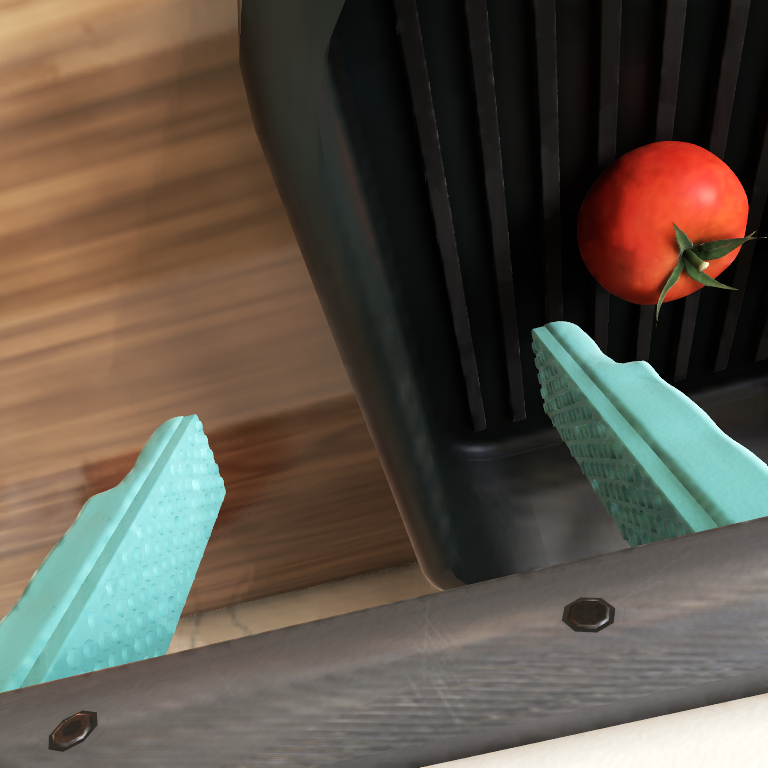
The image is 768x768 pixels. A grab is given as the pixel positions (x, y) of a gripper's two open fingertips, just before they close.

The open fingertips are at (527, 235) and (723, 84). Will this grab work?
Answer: No

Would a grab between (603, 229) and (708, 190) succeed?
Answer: No

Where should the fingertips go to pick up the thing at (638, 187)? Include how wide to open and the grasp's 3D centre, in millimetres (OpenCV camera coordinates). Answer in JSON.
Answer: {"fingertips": [[564, 279], [757, 149]], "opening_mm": 87, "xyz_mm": [112, -68, 295]}

